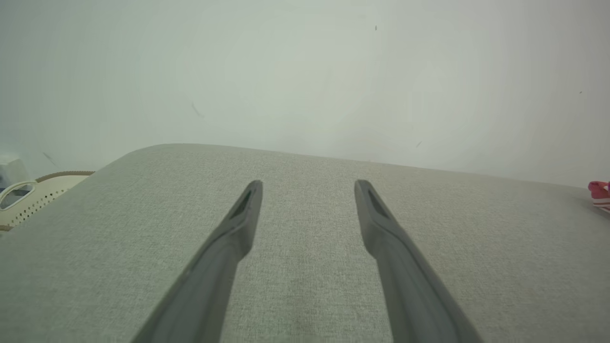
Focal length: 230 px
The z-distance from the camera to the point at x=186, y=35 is 48 cm.
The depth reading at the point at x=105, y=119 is 56 cm.
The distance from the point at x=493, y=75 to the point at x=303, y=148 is 48 cm.
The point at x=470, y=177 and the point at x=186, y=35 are 65 cm apart.
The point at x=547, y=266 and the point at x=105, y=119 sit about 86 cm from each other.
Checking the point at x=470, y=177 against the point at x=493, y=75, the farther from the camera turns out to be the point at x=493, y=75.
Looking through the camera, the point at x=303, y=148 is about 60 cm away.
